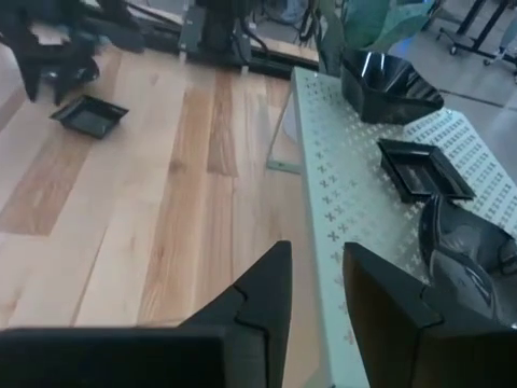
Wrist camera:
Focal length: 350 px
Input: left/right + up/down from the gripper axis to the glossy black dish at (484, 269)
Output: 10.4 centimeters right; 5.4 centimeters down
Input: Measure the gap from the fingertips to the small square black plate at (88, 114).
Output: around 42.1 centimeters
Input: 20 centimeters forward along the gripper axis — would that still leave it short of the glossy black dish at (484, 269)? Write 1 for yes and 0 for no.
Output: 0
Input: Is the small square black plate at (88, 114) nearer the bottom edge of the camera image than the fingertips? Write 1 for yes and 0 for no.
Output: 0
